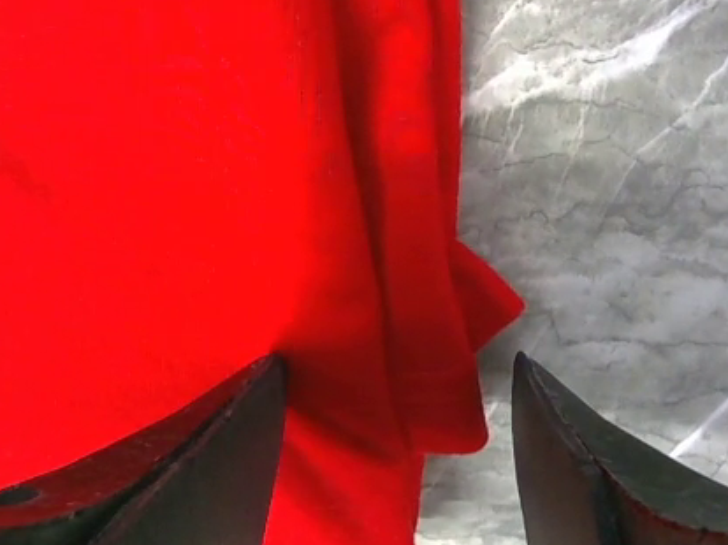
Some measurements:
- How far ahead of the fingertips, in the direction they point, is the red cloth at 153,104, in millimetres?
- approximately 29 millimetres
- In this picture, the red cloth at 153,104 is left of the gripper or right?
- left
